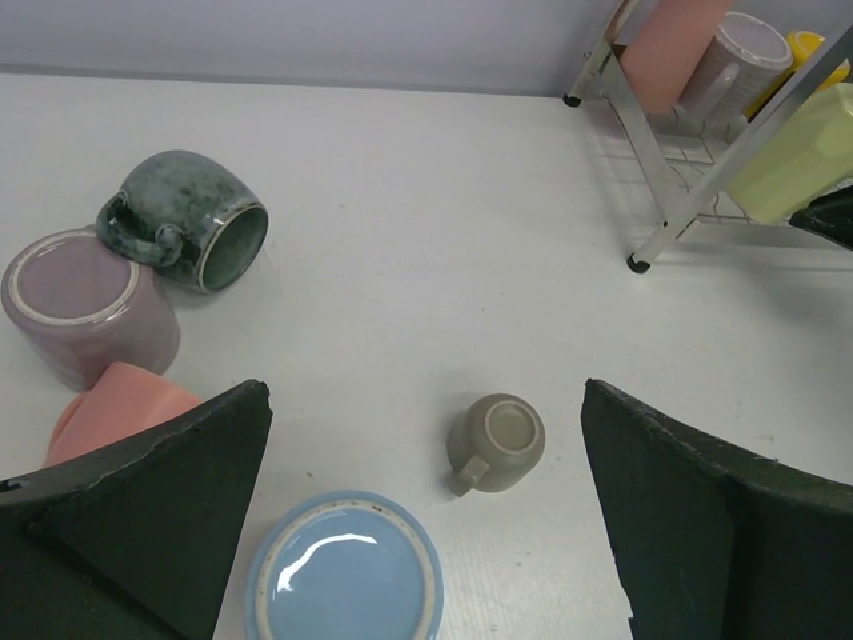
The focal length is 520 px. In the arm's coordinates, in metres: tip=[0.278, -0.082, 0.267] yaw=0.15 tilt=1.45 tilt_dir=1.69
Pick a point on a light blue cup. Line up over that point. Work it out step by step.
Light blue cup: pixel (348, 570)
Going straight down, the gripper lands at: (362, 516)
Offset right in the image ~ -0.005 m
Offset up in the image ~ -0.027 m
Image right, in the arm's axes = (cos(yaw), sin(yaw)) = (cos(0.15), sin(0.15)) = (0.989, 0.149)
Image up, in the arm's axes = (-sin(yaw), cos(yaw)) = (-0.149, 0.989)
Move = offset right * image right + offset up * image up = -0.005 * (0.989, 0.149) + (-0.027) * (-0.149, 0.989) = (-0.001, -0.027) m
New position = tip + move = (0.278, -0.082) + (-0.001, -0.027) = (0.277, -0.109) m
Length of the move = sqrt((-0.001)**2 + (-0.027)**2) = 0.027 m
Lined up before the move (within 0.02 m)? 0.027 >= 0.02, so no
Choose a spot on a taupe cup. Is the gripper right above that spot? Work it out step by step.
Taupe cup: pixel (496, 443)
Going straight down, the gripper lands at: (362, 516)
Offset right in the image ~ 0.091 m
Offset up in the image ~ 0.060 m
Image right, in the arm's axes = (cos(yaw), sin(yaw)) = (cos(0.15), sin(0.15)) = (0.989, 0.149)
Image up, in the arm's axes = (-sin(yaw), cos(yaw)) = (-0.149, 0.989)
Move = offset right * image right + offset up * image up = 0.091 * (0.989, 0.149) + 0.060 * (-0.149, 0.989) = (0.081, 0.073) m
New position = tip + move = (0.278, -0.082) + (0.081, 0.073) = (0.359, -0.009) m
Length of the move = sqrt(0.081**2 + 0.073**2) = 0.109 m
Lined up (within 0.02 m)? 0.109 >= 0.02, so no
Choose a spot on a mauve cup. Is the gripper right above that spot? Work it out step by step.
Mauve cup: pixel (93, 310)
Going straight down, the gripper lands at: (362, 516)
Offset right in the image ~ -0.170 m
Offset up in the image ~ 0.108 m
Image right, in the arm's axes = (cos(yaw), sin(yaw)) = (cos(0.15), sin(0.15)) = (0.989, 0.149)
Image up, in the arm's axes = (-sin(yaw), cos(yaw)) = (-0.149, 0.989)
Move = offset right * image right + offset up * image up = -0.170 * (0.989, 0.149) + 0.108 * (-0.149, 0.989) = (-0.184, 0.081) m
New position = tip + move = (0.278, -0.082) + (-0.184, 0.081) = (0.094, -0.001) m
Length of the move = sqrt((-0.184)**2 + 0.081**2) = 0.201 m
Lined up (within 0.02 m)? 0.201 >= 0.02, so no
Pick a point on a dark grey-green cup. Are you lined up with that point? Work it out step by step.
Dark grey-green cup: pixel (181, 216)
Going straight down, the gripper lands at: (362, 516)
Offset right in the image ~ -0.138 m
Offset up in the image ~ 0.184 m
Image right, in the arm's axes = (cos(yaw), sin(yaw)) = (cos(0.15), sin(0.15)) = (0.989, 0.149)
Image up, in the arm's axes = (-sin(yaw), cos(yaw)) = (-0.149, 0.989)
Move = offset right * image right + offset up * image up = -0.138 * (0.989, 0.149) + 0.184 * (-0.149, 0.989) = (-0.164, 0.161) m
New position = tip + move = (0.278, -0.082) + (-0.164, 0.161) = (0.114, 0.079) m
Length of the move = sqrt((-0.164)**2 + 0.161**2) = 0.230 m
Lined up (within 0.02 m)? 0.230 >= 0.02, so no
